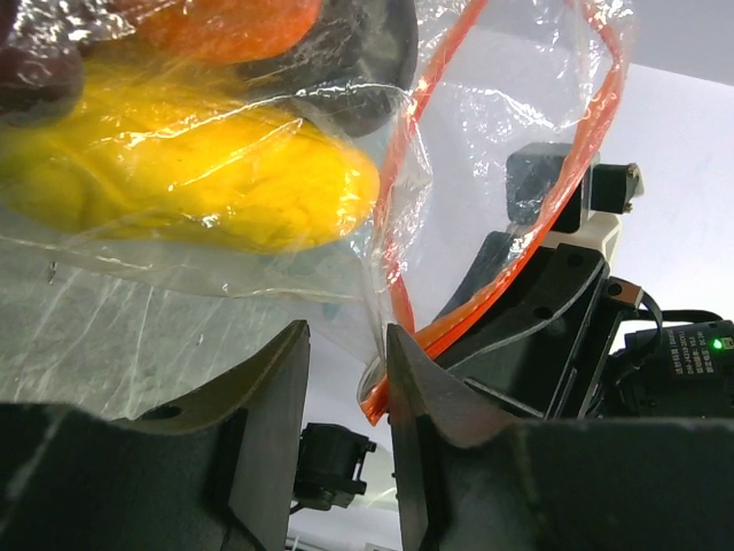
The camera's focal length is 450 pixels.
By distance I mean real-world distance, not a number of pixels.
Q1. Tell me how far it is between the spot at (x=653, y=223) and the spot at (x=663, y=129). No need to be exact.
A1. 172 millimetres.

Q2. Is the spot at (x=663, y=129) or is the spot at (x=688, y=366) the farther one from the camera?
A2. The spot at (x=663, y=129).

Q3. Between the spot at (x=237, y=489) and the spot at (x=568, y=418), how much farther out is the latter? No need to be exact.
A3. 126 millimetres.

